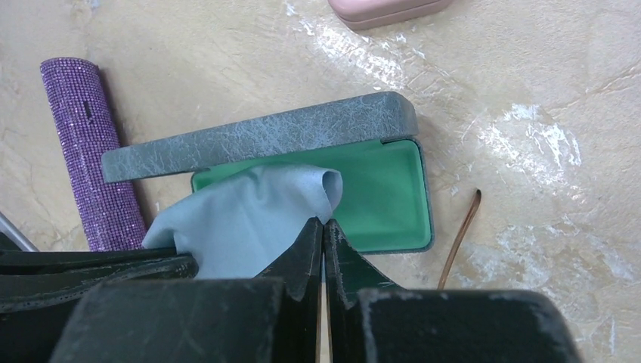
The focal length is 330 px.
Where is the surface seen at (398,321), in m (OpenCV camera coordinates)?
(0.007, 0.013, 0.032)

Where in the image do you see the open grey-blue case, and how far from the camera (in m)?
(378, 192), 0.197 m

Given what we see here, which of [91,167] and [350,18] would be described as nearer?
[350,18]

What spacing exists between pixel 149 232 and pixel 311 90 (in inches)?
4.95

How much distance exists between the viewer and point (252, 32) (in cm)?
21.9

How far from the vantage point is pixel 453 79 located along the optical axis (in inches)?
7.22

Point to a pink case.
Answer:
[385,11]

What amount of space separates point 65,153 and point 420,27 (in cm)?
26.7

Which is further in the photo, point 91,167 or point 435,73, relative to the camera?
point 91,167

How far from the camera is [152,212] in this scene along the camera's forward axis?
27.4 centimetres

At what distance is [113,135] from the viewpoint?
0.26 m

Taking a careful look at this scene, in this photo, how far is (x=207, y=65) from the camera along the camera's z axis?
0.769ft

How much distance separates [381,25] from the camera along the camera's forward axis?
18.8cm

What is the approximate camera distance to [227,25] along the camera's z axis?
22.4 cm

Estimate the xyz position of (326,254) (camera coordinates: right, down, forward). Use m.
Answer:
(0.000, 0.021, 0.102)

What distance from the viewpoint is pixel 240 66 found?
22.6cm

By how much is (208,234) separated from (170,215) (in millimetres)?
21

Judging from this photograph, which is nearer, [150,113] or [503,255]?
[503,255]

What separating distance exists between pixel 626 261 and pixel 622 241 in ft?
0.04
